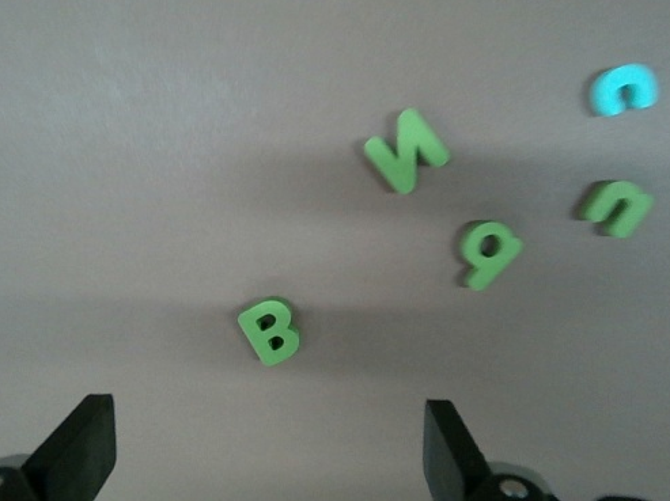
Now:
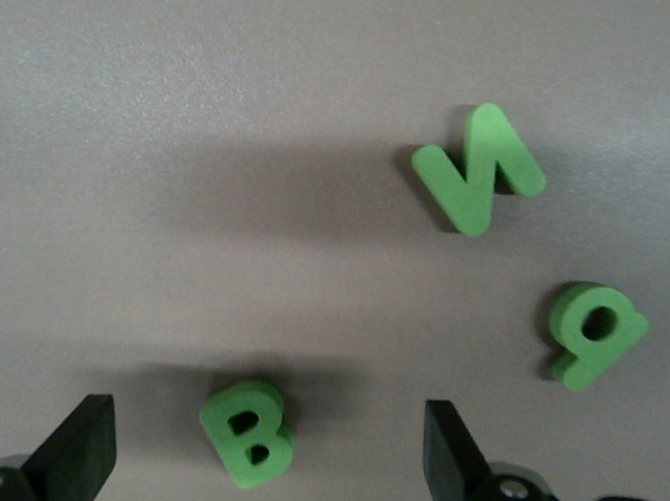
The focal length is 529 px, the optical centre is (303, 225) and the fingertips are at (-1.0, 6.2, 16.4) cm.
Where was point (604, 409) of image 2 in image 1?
[501, 302]
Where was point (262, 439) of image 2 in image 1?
[279, 332]
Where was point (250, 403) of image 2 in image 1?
[270, 309]
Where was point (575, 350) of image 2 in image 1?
[477, 264]
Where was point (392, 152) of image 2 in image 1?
[351, 144]
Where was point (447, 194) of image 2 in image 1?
[387, 169]
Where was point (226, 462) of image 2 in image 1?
[256, 348]
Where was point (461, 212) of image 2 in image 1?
[397, 180]
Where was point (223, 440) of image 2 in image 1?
[253, 334]
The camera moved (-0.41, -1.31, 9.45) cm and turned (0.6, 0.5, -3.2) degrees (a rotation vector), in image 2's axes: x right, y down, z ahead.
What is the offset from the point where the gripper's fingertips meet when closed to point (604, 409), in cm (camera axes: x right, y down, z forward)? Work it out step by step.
In image 1: (501, 302)
Lens distortion: small
Corrected for the turn = (501, 302) rotated by (-0.6, -0.5, 3.2) degrees = (491, 318)
Parallax in x = 491 - 604 = -113 px
Pixels from centre = 491 - 303 = 188 px
Depth = (focal length · move right - pixels from centre · move ahead) / parallax = (529 · (-0.41) - 188 · 9.45) / (-113) = (-216.89 - 1776.6) / (-113) = -1993.49 / (-113) = 17.6 cm
Right of the camera = (x - centre x) · depth / focal length = (604 - 303) · 17.6 / 529 = 10.0 cm
Down from the camera = (y - centre y) · depth / focal length = (409 - 225) · 17.6 / 529 = 6.1 cm
Offset = (right, down, depth) - fingertips = (10.0, 6.1, 17.6) - (-1.0, 6.2, 16.4) = (11.0, -0.1, 1.2) cm
Between the fingers? no
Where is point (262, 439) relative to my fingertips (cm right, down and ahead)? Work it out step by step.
In image 1: (279, 332)
Lens distortion: small
Corrected for the turn = (279, 332) rotated by (-0.6, -0.5, 3.2) degrees = (268, 336)
Parallax in y = 336 - 439 = -103 px
Pixels from centre = 336 - 225 = 111 px
Depth = (focal length · move down - pixels from centre · move ahead) / parallax = (529 · (-1.31) - 111 · 9.45) / (-103) = (-692.99 - 1048.95) / (-103) = -1741.94 / (-103) = 16.9 cm
Right of the camera = (x - centre x) · depth / focal length = (262 - 303) · 16.9 / 529 = -1.3 cm
Down from the camera = (y - centre y) · depth / focal length = (439 - 225) · 16.9 / 529 = 6.8 cm
Offset = (right, down, depth) - fingertips = (-1.3, 6.8, 16.9) - (-1.0, 6.2, 16.4) = (-0.3, 0.6, 0.5) cm
Between the fingers? yes
